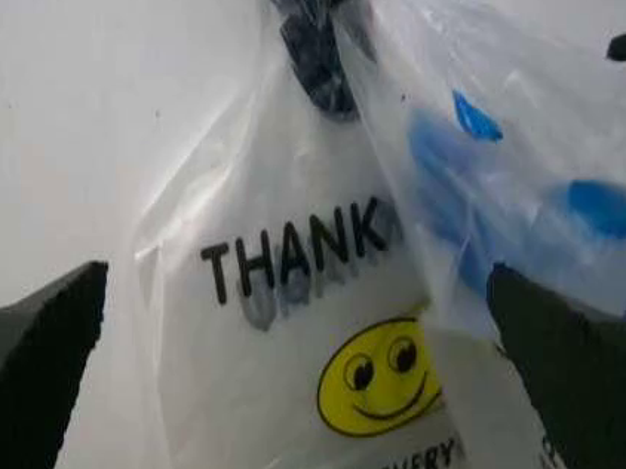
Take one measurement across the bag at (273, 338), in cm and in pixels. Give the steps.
True span ≈ 19.5 cm
Edge pixels: (156, 374), (426, 293)
Span in pixels = √((426 - 156)² + (374 - 293)²) = 282 px
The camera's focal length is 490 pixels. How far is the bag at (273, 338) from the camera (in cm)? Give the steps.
Distance from the camera = focal length × true span / span in pixels = 490 × 19.5 / 282 = 33.9 cm
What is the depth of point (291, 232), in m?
0.33
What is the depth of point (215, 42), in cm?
33.1
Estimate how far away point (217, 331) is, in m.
0.31
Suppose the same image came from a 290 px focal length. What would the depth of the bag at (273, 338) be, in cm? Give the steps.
Distance from the camera = focal length × true span / span in pixels = 290 × 19.5 / 282 = 20.1 cm
